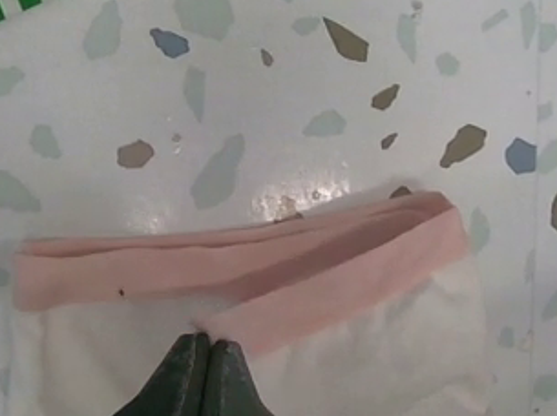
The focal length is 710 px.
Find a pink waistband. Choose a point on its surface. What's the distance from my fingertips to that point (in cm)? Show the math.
Where the fingertips would meet: at (209, 351), depth ≈ 14.8 cm
Pink waistband: at (296, 278), depth ≈ 21.9 cm
Forward = object depth - fingertip depth = 21.9 - 14.8 = 7.1 cm
Right of the fingertips ≈ 2.3 cm
Down from the fingertips ≈ -1.1 cm
Straight-line distance = sqrt(forward^2 + right^2 + down^2) = sqrt(7.1^2 + 2.3^2 + (-1.1)^2) = 7.5 cm
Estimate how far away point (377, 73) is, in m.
0.218
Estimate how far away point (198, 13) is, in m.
0.193
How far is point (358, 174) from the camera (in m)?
0.225
